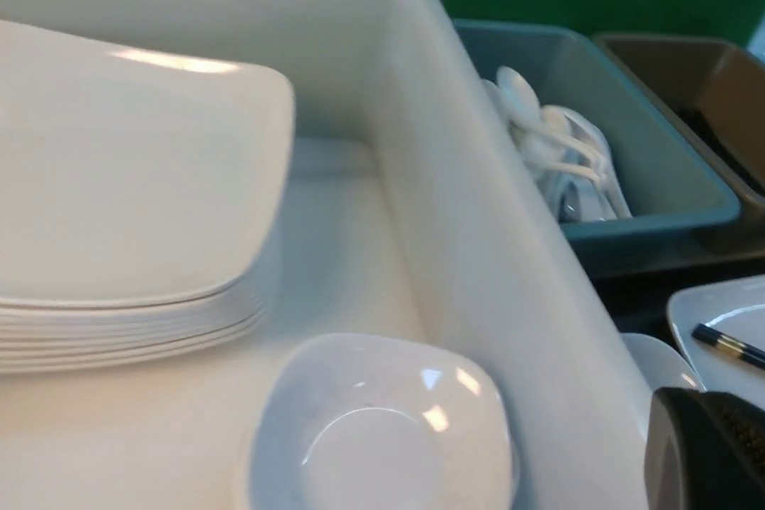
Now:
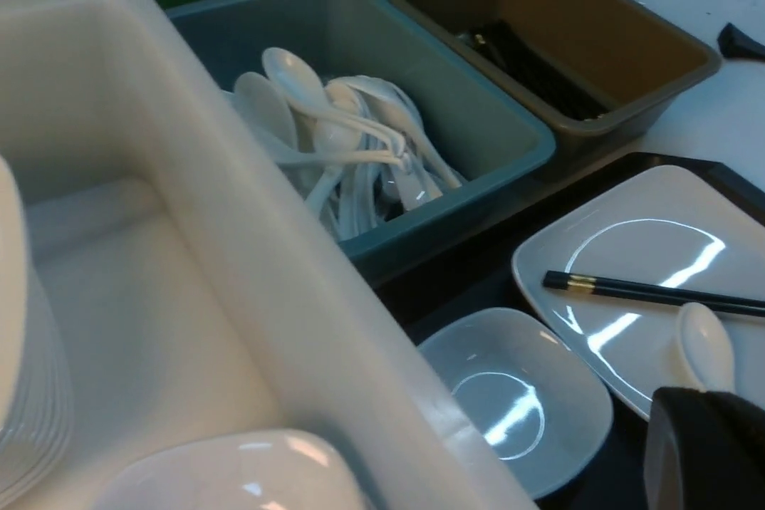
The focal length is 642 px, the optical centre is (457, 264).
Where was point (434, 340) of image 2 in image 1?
hidden
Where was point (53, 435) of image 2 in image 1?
[264, 303]
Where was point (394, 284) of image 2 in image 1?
hidden
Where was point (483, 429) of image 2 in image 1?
hidden
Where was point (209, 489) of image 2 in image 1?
[384, 381]
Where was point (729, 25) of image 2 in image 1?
out of view
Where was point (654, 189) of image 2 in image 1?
out of view
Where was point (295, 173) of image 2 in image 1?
hidden
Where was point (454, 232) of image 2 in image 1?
[619, 262]
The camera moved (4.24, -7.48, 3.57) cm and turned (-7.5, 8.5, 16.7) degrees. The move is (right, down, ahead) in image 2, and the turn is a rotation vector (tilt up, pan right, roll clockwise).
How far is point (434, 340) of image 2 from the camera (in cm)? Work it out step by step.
Same point in image 1: hidden, so can't triangulate
Depth ≈ 44.1 cm
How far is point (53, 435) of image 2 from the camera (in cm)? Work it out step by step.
Same point in image 1: (264, 303)
Lens distortion: small
With the camera's turn undone = (264, 303) rotated by (7.5, -8.5, -16.7) degrees = (165, 291)
Disparity in y = 291 - 435 = -144 px
Pixels from centre = 291 - 264 = 27 px
Depth = (focal length × move down - pixels from centre × move ahead) / disparity = (642 × (-7.48) - 27 × 3.57) / (-144) = (-4802.16 - 96.39) / (-144) = -4898.55 / (-144) = 34.0 cm
